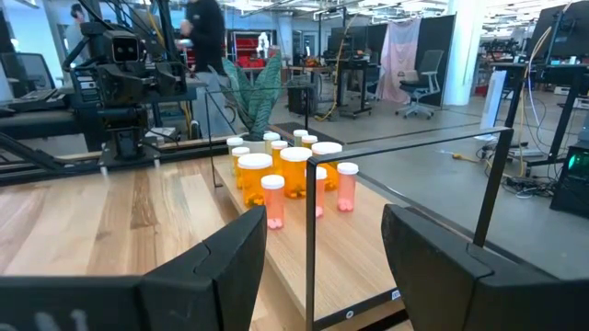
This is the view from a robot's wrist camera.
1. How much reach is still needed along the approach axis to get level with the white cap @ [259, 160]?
10.8 inches
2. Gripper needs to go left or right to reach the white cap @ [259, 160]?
left
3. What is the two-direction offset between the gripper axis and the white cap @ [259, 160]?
2.5 inches to the left; 2.9 inches down
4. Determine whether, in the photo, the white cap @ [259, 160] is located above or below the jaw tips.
above
